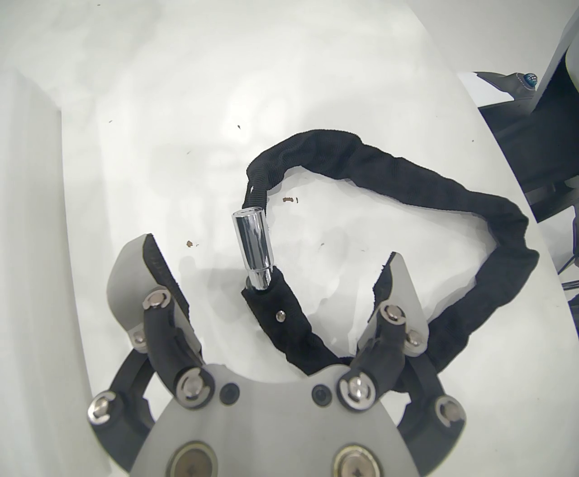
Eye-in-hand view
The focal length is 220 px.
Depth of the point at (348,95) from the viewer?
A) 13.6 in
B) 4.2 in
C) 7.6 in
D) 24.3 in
C
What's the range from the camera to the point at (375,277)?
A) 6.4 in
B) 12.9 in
A
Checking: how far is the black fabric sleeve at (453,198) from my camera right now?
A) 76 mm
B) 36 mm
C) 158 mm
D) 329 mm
C
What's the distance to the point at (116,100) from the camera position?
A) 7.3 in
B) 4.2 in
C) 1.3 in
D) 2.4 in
A
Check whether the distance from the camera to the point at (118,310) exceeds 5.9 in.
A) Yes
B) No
B
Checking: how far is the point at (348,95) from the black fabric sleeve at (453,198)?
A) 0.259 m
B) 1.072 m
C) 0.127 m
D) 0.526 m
C
